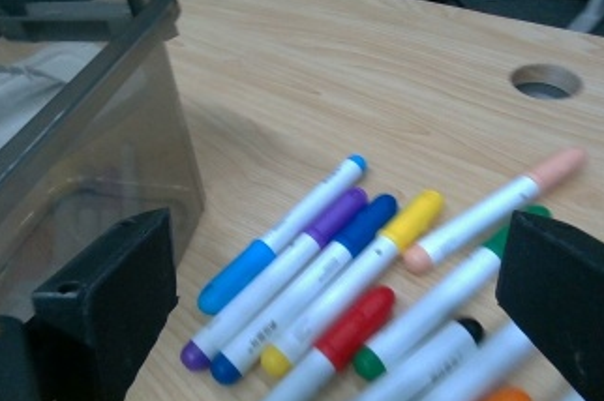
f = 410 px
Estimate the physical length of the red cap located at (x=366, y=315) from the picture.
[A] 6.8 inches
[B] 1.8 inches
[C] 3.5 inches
B
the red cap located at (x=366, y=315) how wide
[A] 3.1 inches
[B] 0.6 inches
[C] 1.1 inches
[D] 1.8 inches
B
